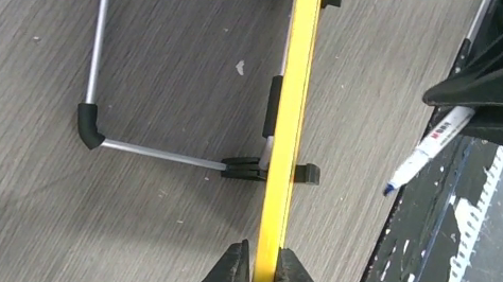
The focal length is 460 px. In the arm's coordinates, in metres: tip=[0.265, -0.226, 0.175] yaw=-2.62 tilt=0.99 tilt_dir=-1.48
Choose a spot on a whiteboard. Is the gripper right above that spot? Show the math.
Whiteboard: pixel (296, 80)
Going straight down, the gripper lands at: (123, 225)
Error right in the picture ~ -0.007 m (measured in the arm's xy plane; from this camera angle, the point appears right of the landing spot)
Error up in the picture ~ 0.049 m
Picture right, in the arm's axes = (cos(yaw), sin(yaw)) = (cos(-2.62), sin(-2.62)) = (-0.867, -0.498)
Picture up, in the arm's axes = (-sin(yaw), cos(yaw)) = (0.498, -0.867)
Move = error right * picture right + error up * picture up = -0.007 * (-0.867, -0.498) + 0.049 * (0.498, -0.867) = (0.030, -0.039) m
Goal = tip + move = (0.265, -0.226) + (0.030, -0.039) = (0.295, -0.265) m
Length of the move = sqrt(0.030**2 + (-0.039)**2) = 0.049 m
Lined up (within 0.02 m)? 0.049 >= 0.02, so no
